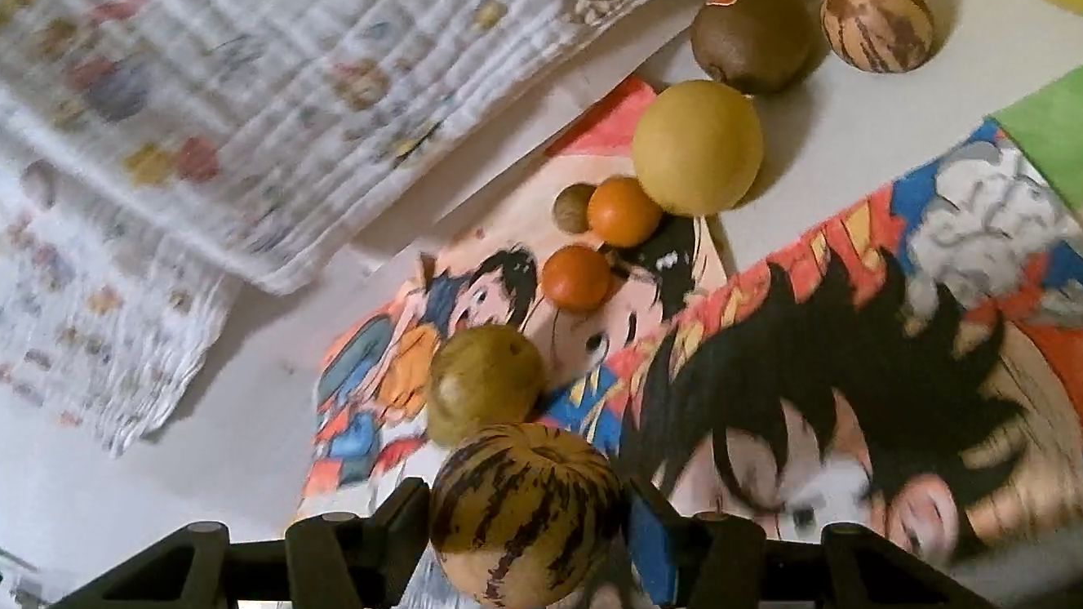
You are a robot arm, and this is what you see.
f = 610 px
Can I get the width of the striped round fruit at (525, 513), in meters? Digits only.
0.040

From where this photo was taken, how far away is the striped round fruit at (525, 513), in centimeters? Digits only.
12.3

